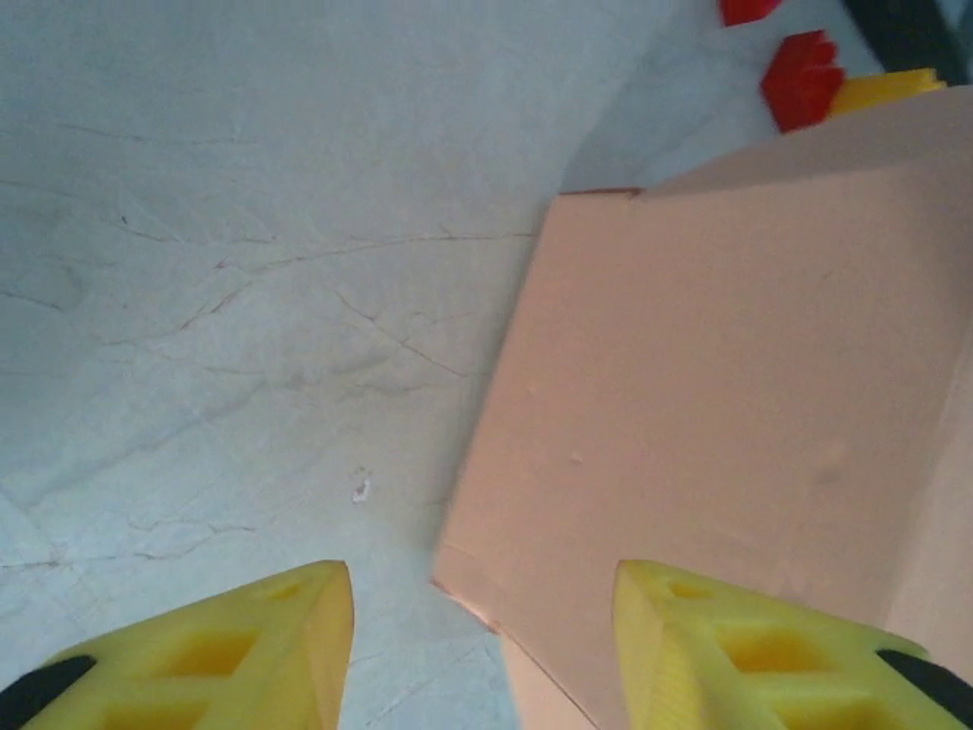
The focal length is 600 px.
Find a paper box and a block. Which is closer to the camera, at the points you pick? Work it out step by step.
Paper box: at (732, 358), depth ≈ 14.7 cm
Block: at (801, 82), depth ≈ 27.9 cm
Depths: 14.7 < 27.9
Answer: paper box
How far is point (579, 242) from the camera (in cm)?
20.4
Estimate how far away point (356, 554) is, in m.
0.212
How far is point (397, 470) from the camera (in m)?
0.214
